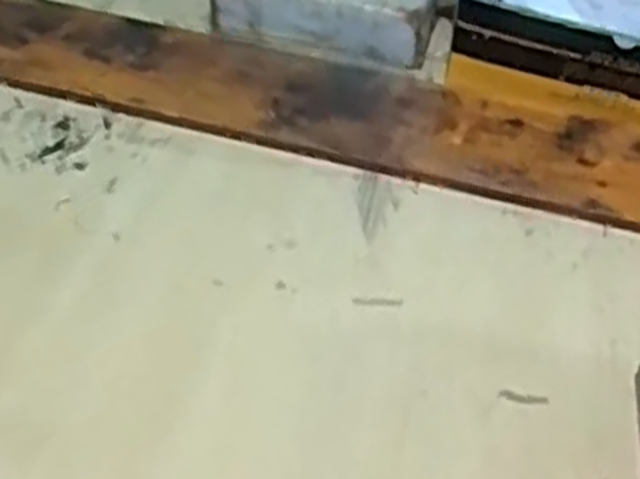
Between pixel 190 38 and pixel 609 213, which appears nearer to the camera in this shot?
pixel 609 213

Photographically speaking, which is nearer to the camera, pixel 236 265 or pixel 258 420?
pixel 258 420

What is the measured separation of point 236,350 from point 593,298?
0.877 feet

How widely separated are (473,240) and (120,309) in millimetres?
277

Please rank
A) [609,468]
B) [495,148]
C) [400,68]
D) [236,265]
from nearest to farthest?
[609,468] < [236,265] < [495,148] < [400,68]

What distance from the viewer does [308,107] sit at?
0.884 m

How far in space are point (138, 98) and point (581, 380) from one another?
44.8 centimetres

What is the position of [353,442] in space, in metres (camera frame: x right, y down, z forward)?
(0.021, 0.130, 0.633)

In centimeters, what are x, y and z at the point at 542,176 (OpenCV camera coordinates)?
(18.7, -5.3, 83.1)

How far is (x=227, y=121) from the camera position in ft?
2.856

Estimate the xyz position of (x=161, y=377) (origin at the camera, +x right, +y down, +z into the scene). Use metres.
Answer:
(-0.103, 0.090, 0.651)

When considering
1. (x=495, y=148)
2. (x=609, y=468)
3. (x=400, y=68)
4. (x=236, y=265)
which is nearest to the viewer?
(x=609, y=468)

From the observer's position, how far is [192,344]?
67.3 cm

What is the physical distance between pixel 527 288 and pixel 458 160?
15.6 centimetres

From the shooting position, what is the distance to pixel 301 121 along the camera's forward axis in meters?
0.869

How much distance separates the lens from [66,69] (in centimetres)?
89.5

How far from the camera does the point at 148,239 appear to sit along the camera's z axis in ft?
2.490

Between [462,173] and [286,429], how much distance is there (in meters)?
0.303

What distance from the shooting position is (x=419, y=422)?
0.646 m

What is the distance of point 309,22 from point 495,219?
270mm

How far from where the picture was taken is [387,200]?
0.812 meters

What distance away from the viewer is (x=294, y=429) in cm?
63.6

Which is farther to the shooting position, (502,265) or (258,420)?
(502,265)
